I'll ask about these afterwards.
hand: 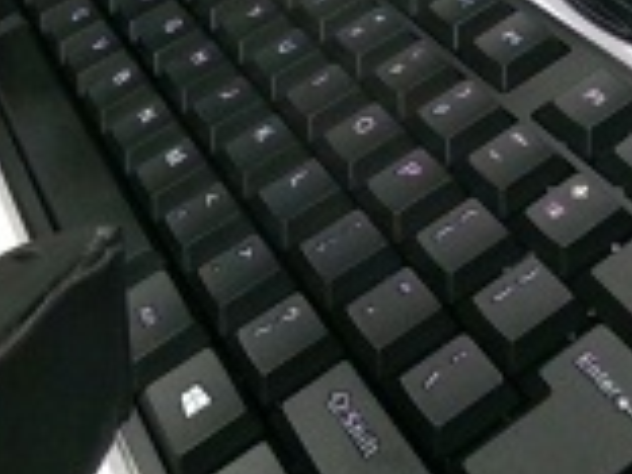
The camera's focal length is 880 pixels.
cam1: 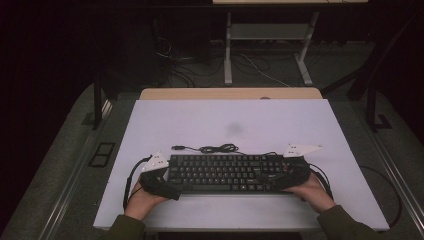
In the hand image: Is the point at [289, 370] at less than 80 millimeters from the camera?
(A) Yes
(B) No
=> (B) No
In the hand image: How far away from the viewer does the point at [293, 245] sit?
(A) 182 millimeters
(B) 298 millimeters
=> (A) 182 millimeters
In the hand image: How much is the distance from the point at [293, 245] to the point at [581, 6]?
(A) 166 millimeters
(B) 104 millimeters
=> (B) 104 millimeters
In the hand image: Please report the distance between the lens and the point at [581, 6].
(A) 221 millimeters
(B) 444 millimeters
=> (A) 221 millimeters
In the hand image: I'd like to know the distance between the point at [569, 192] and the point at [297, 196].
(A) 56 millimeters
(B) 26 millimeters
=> (A) 56 millimeters
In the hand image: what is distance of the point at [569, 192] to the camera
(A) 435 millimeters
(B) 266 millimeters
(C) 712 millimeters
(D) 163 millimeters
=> (D) 163 millimeters
